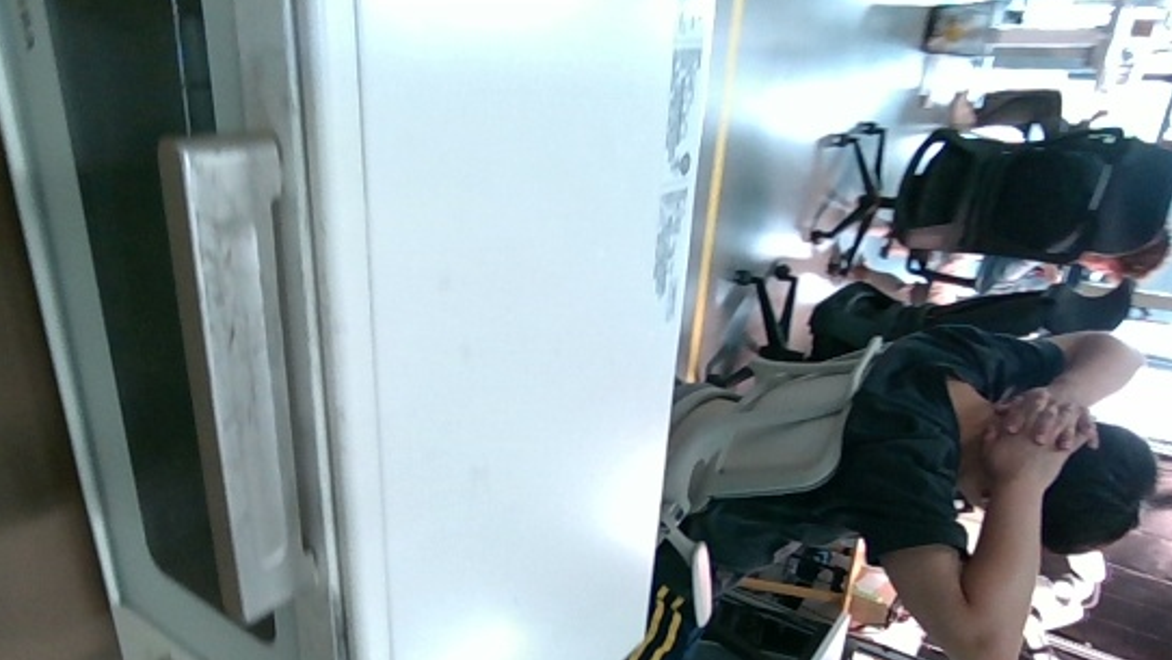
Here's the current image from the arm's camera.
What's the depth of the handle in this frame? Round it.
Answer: 19 cm
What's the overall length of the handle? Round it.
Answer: 13 cm
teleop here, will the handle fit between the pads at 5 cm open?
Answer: yep
